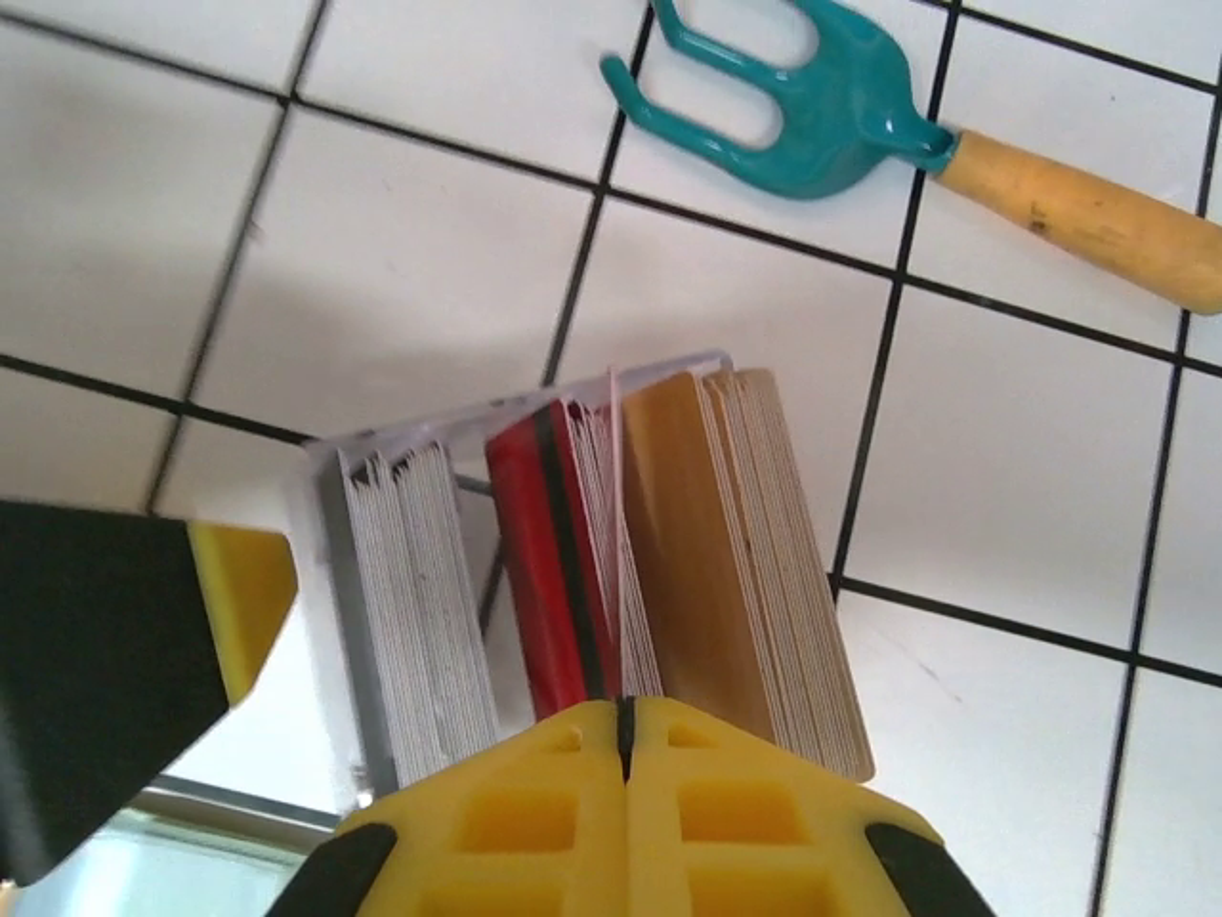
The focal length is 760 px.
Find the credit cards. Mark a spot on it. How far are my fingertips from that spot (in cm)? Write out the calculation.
Where the fingertips would meet: pixel (627, 745), depth ≈ 9.3 cm
Credit cards: pixel (736, 553), depth ≈ 14.9 cm
Ahead = object depth − fingertip depth = 14.9 − 9.3 = 5.6 cm
Right of the fingertips ≈ 2.3 cm
Down from the fingertips ≈ -1.7 cm
Distance = √(ahead² + right² + down²) = √(5.6² + 2.3² + (-1.7)²) = 6.3 cm
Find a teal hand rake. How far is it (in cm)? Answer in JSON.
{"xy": [804, 104], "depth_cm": 23.9}
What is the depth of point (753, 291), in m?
0.24
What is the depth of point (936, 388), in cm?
23.9
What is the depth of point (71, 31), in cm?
22.6
